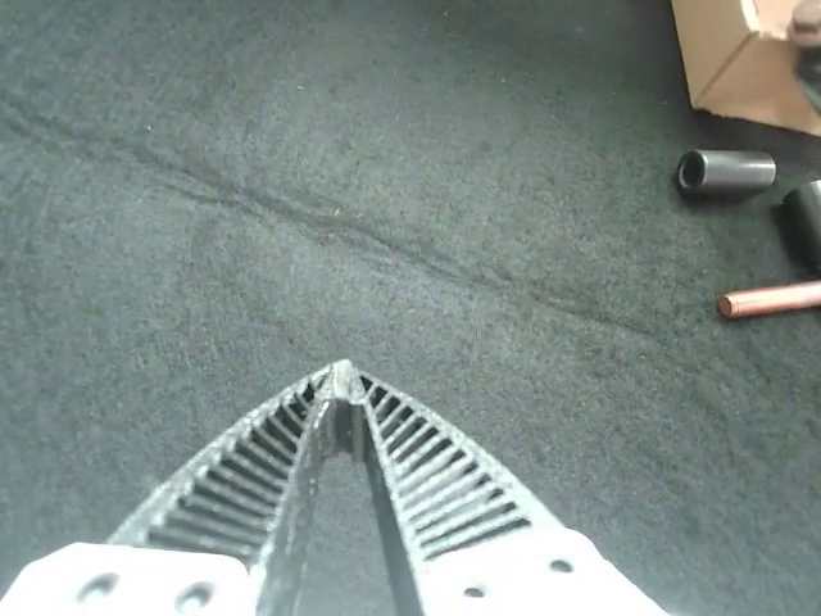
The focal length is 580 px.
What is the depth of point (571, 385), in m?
0.186
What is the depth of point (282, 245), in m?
0.186
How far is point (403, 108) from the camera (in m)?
0.220
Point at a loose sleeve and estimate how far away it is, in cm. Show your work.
Location: (727, 171)
Edge pixels: (726, 150), (726, 196)
Size in pixels = 196 - 150 = 46 px
True size ≈ 1.8 cm
Distance = focal length * true size / size in pixels = 580 * 1.8 / 46 = 22.7 cm
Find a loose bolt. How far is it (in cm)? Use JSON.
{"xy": [770, 302], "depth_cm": 20.9}
